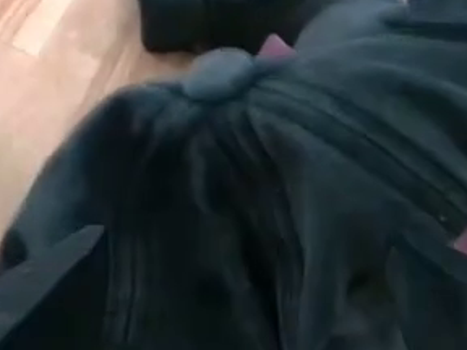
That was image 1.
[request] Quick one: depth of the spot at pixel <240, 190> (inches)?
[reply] 5.8 inches
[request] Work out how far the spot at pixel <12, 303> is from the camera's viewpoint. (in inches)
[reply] 2.7 inches
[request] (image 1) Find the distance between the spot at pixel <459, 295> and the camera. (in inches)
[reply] 3.2 inches
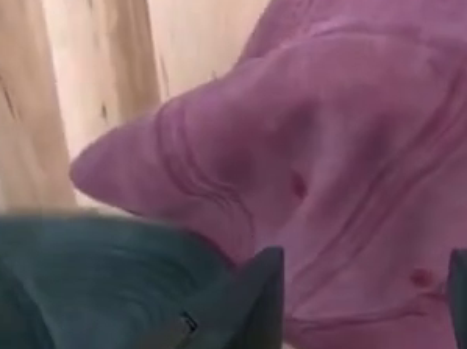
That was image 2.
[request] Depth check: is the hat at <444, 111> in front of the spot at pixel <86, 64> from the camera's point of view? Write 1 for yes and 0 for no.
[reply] 1
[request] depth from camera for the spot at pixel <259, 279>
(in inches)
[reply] 3.4 inches
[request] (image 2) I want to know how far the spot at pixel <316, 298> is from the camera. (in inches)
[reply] 6.9 inches
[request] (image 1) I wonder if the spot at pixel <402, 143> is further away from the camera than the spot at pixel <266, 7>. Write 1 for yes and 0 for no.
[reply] 0
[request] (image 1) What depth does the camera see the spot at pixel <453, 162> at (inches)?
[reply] 5.1 inches
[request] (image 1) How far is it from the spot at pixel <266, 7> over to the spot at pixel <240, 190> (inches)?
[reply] 8.5 inches
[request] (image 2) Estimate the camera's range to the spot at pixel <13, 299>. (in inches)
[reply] 8.4 inches
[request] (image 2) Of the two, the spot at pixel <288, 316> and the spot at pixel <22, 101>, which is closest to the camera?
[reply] the spot at pixel <288, 316>
